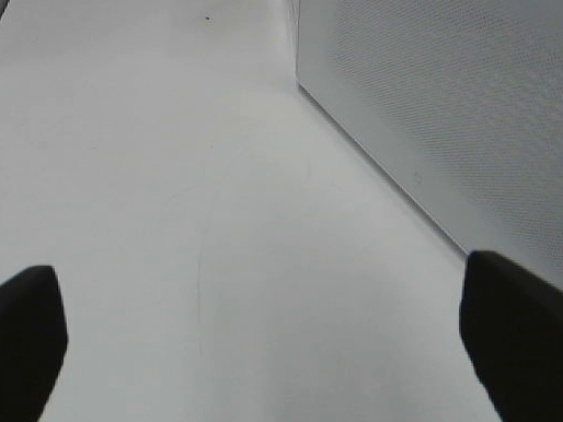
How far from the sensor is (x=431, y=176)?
0.411 meters

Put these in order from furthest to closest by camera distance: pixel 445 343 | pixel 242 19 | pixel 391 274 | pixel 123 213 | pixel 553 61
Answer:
pixel 242 19 > pixel 123 213 > pixel 391 274 > pixel 445 343 > pixel 553 61

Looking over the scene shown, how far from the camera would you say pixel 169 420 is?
0.349 m

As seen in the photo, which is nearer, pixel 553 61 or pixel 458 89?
pixel 553 61

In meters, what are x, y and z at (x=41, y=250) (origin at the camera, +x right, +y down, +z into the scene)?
(-0.190, 0.031, 0.426)

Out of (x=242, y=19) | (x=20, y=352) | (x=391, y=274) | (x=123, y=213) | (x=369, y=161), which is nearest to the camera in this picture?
(x=20, y=352)

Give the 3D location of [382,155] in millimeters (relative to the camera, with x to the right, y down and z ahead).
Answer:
(86, -47, 462)

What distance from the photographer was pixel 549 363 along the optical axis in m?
0.094

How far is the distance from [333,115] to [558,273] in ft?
0.806

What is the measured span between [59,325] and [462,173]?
0.313 meters

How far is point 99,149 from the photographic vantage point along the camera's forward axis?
0.495m

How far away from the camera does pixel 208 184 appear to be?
469 mm

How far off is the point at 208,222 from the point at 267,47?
245 millimetres

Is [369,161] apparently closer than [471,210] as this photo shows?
No

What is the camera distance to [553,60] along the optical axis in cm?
27.5

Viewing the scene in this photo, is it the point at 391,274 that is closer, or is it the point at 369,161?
the point at 391,274

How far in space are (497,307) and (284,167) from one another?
37.8cm

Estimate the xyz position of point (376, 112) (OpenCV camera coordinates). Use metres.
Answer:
(0.078, -0.081, 0.442)

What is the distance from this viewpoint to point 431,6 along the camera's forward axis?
0.334 metres

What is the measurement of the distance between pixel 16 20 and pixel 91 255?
0.372 metres

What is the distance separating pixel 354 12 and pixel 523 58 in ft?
0.525

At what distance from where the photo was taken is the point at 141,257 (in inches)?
16.64

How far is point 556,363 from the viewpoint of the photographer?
0.300ft
